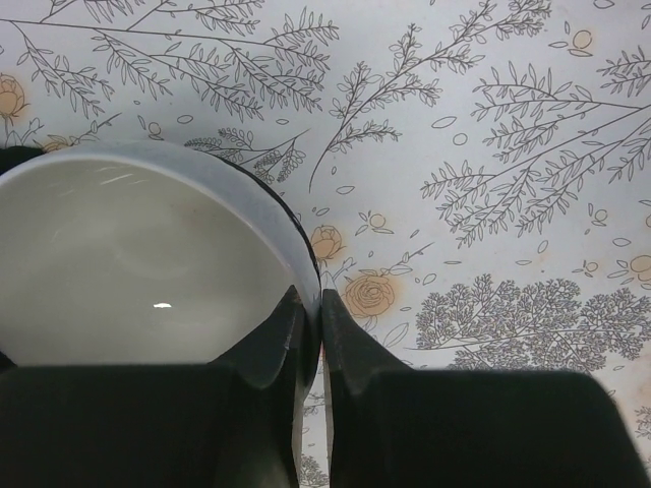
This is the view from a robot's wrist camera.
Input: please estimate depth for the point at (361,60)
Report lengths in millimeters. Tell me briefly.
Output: The point at (361,60) sits about 177 mm away.
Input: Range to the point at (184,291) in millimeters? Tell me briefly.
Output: The depth is 163 mm.
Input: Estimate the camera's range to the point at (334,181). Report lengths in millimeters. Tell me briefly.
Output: Approximately 199 mm.
